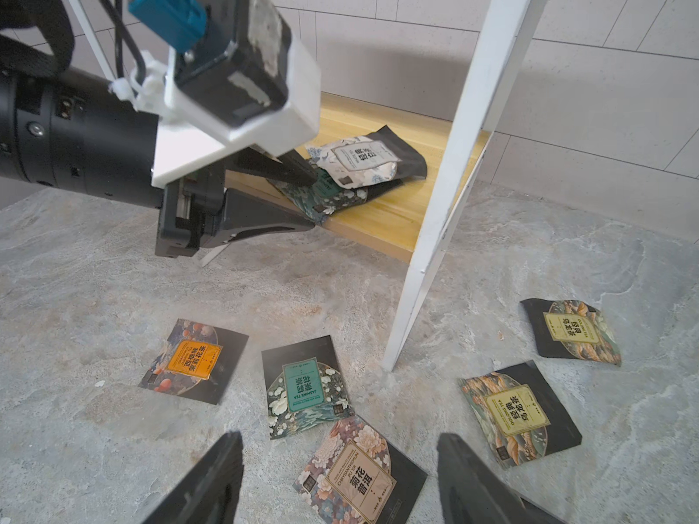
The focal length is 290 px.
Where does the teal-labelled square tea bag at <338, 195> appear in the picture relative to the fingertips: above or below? The teal-labelled square tea bag at <338, 195> appears above the fingertips in the picture.
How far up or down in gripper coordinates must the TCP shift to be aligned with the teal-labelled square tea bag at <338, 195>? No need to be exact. Move 4 cm up.
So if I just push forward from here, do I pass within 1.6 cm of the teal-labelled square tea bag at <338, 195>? no
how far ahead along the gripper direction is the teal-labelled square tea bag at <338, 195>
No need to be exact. Looks like 17 cm.
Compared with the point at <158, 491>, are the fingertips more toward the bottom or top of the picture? The fingertips are closer to the top edge than the point at <158, 491>.
